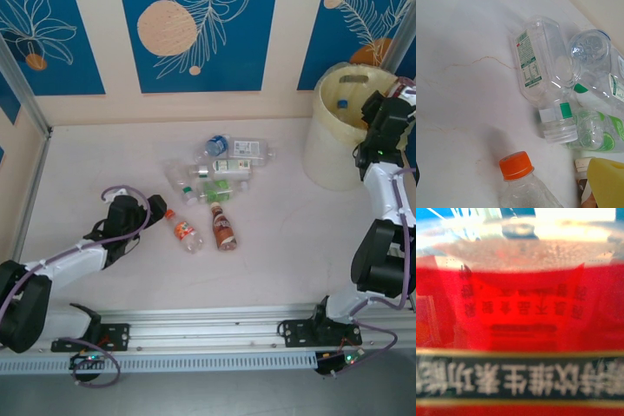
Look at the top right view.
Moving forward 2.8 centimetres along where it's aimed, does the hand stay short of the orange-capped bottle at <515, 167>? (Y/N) Y.
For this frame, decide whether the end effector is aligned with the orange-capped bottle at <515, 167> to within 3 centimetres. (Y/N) N.
